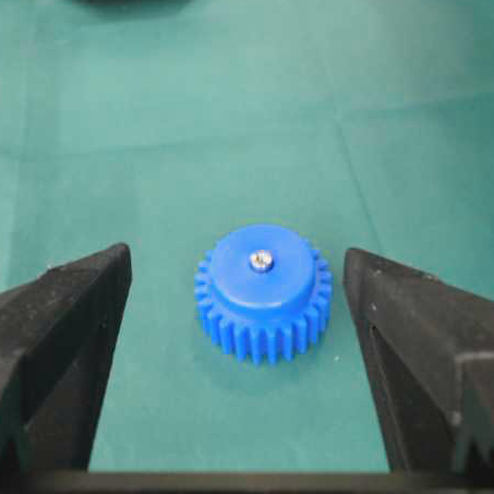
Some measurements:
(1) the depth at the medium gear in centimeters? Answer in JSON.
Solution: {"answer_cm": 39.0}
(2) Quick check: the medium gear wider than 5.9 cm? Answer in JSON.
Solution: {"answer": true}
